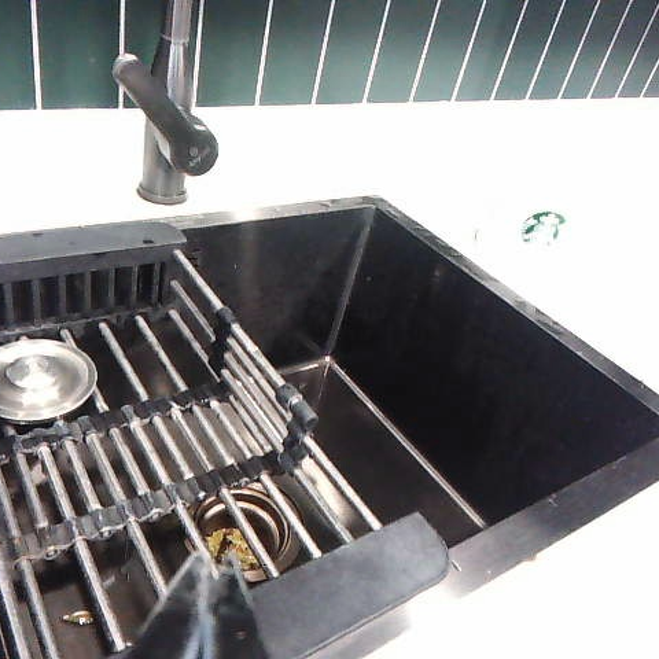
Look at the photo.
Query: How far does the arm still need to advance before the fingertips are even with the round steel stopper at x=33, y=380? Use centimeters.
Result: 30.4
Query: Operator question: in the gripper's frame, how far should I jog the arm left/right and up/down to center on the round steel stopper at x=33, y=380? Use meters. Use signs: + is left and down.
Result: [0.165, 0.166]
